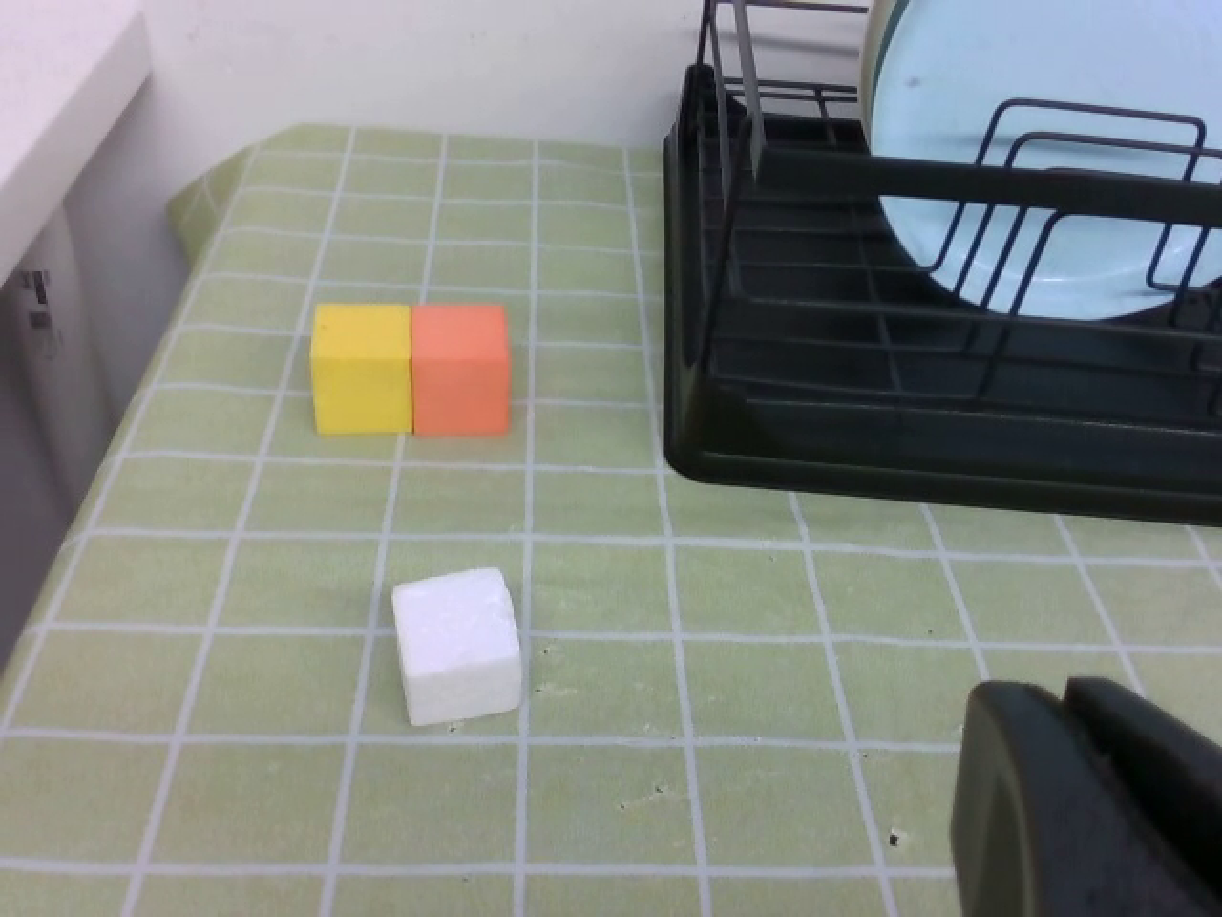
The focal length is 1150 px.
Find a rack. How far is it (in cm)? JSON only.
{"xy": [829, 371], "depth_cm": 48.3}
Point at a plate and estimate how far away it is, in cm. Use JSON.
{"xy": [957, 58], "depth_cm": 47.8}
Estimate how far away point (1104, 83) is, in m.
0.486
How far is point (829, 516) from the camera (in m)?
0.434
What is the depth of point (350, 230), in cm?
57.2
